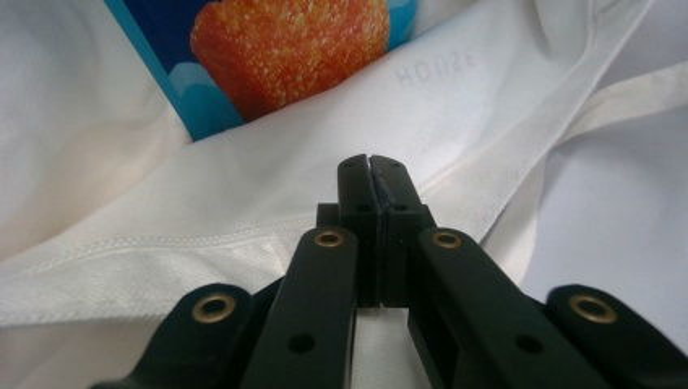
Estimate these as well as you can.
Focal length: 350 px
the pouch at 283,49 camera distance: 4.8 inches
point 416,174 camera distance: 5.7 inches
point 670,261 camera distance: 7.2 inches
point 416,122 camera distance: 5.8 inches
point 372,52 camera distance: 5.9 inches
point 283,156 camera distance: 4.8 inches
